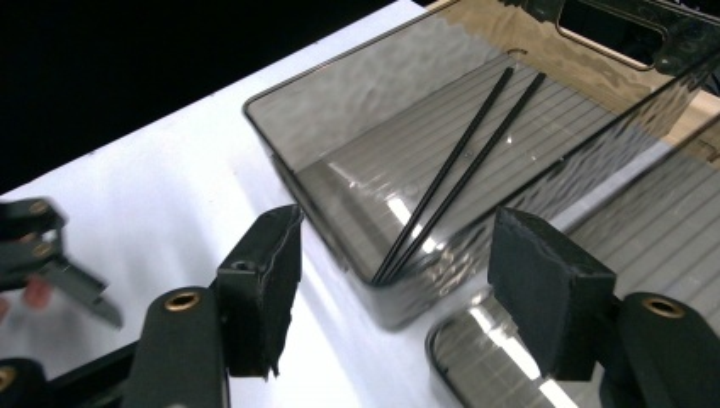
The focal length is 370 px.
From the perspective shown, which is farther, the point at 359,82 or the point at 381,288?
the point at 359,82

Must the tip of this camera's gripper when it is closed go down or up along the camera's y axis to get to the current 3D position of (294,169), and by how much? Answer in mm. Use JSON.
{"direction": "up", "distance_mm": 37}

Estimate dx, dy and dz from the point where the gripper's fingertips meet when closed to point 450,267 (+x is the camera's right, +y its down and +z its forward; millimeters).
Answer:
(37, 23, 73)

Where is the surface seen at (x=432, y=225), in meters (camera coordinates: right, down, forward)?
(0.050, 0.014, 0.251)

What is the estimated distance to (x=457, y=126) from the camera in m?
0.298

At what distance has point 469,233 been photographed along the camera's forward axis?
0.539 ft

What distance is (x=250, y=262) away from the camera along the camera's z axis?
7.0cm

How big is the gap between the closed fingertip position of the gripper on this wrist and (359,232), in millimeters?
147

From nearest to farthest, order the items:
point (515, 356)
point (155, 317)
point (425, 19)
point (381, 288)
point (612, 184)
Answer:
point (155, 317), point (381, 288), point (515, 356), point (612, 184), point (425, 19)

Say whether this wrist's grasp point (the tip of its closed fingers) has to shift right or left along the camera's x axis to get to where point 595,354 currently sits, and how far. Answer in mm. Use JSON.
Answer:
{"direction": "right", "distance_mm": 36}

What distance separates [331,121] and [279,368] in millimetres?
177

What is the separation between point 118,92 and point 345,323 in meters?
0.382

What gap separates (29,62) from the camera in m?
0.378

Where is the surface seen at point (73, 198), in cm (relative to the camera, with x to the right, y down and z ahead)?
(-25.3, -0.6, 32.5)

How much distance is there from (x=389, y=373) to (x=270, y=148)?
14.2 cm

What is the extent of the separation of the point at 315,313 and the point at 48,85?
39.5 cm

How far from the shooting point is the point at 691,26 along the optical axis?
231 mm

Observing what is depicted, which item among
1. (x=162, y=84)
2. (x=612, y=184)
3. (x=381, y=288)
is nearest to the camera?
(x=381, y=288)

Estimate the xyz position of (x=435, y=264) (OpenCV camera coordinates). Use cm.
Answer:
(3.4, 2.7, 16.6)

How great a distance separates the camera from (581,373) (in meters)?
0.072

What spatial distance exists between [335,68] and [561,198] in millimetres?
168

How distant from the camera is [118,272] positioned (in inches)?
10.73

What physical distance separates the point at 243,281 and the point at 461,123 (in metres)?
0.267

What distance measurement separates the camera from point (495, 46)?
1.092ft

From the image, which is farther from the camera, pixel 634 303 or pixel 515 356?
pixel 515 356

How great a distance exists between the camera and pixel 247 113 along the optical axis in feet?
0.753
